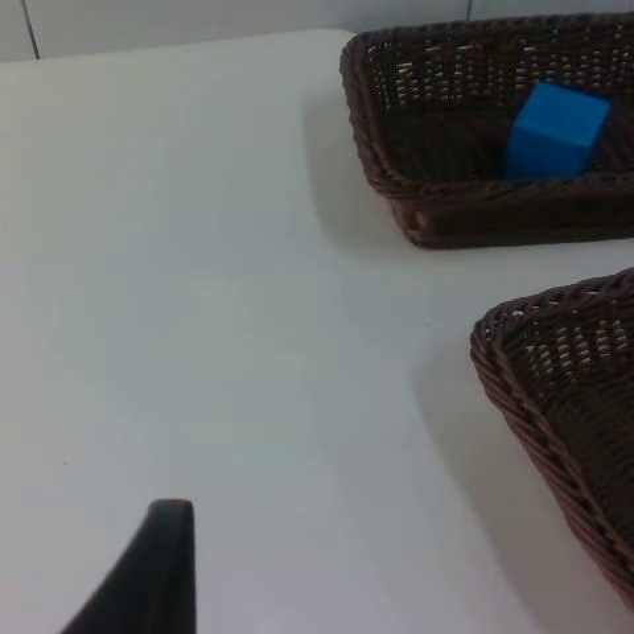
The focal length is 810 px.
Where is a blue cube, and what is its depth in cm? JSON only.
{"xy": [559, 122], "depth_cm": 52.5}
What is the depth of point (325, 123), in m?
0.652
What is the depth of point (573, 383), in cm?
45.9
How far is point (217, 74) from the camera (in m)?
0.706
